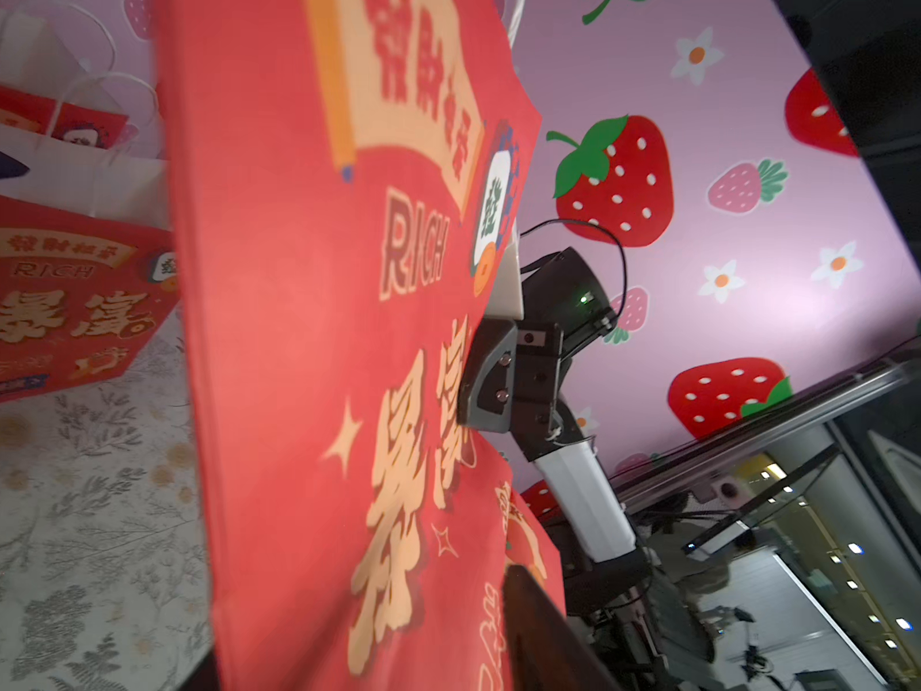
**Question:** Suppose the robot wants the bag at 27,272 dead centre in its view. Should it rotate the camera left or right?
**Answer:** left

**Question:** To drag the bag at 27,272 toward the centre of the photo, which way should it be pulled, right or left?
**Answer:** right

